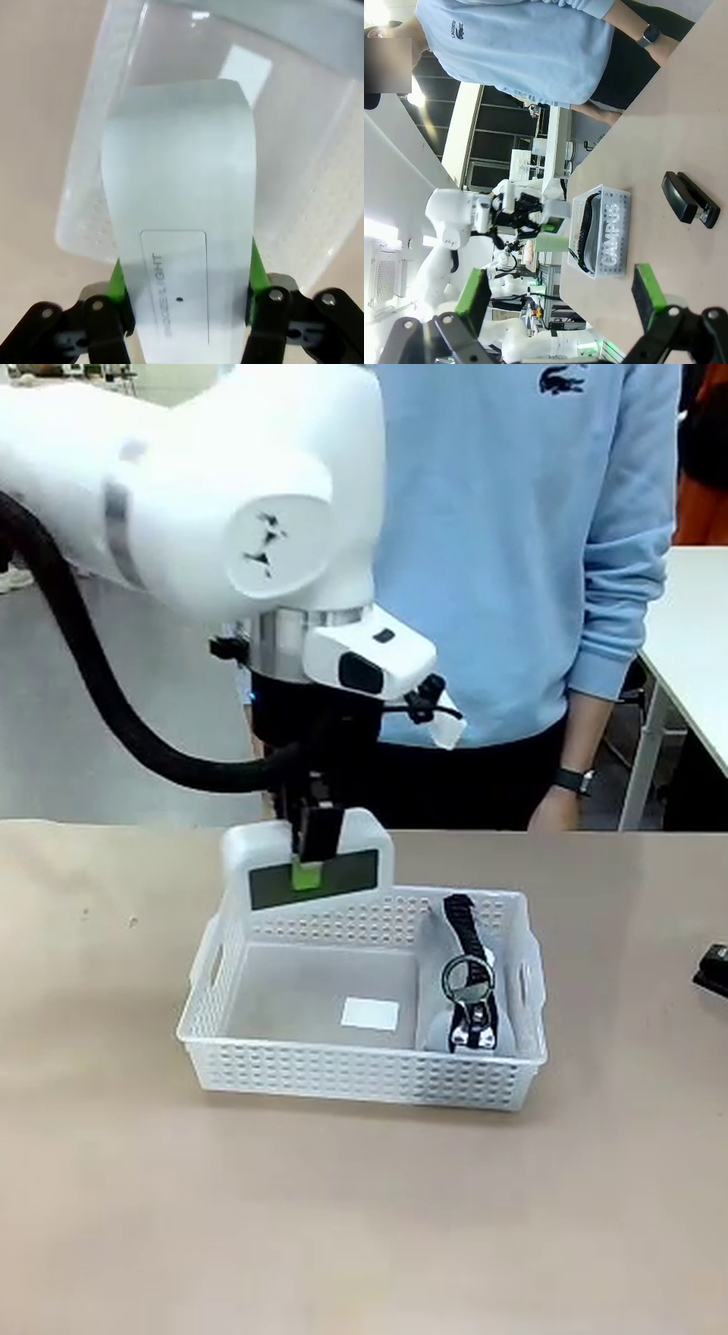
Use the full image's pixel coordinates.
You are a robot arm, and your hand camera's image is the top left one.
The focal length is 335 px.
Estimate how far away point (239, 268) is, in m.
0.112
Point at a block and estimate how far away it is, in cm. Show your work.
Location: (179, 180)
Edge pixels: (112, 224), (253, 224)
Apparent span = 253 − 112 = 141 px
Physical span ≈ 4.6 cm
Distance = focal length × physical span / apparent span = 335 × 4.6 / 141 = 10.9 cm
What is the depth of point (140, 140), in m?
0.096
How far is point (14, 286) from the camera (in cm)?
37.6
